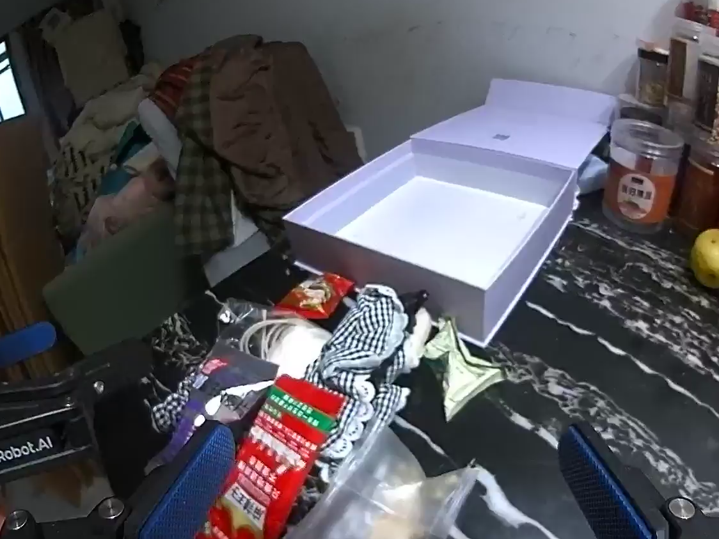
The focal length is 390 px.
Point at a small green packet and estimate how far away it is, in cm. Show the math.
Position in the image: (462, 369)
Edge pixels: (431, 338), (475, 396)
Apparent size = √((475 - 431)² + (396 - 338)²) = 73 px
Real size ≈ 5.1 cm
Distance = focal length × real size / apparent size = 390 × 5.1 / 73 = 27.2 cm
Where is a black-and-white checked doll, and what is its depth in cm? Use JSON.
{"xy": [370, 347], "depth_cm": 24.3}
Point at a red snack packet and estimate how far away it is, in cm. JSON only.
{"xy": [270, 478], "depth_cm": 21.0}
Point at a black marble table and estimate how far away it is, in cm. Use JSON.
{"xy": [629, 331], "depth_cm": 28.9}
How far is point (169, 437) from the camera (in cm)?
26.9
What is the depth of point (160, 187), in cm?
92.0
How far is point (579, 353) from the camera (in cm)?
28.3
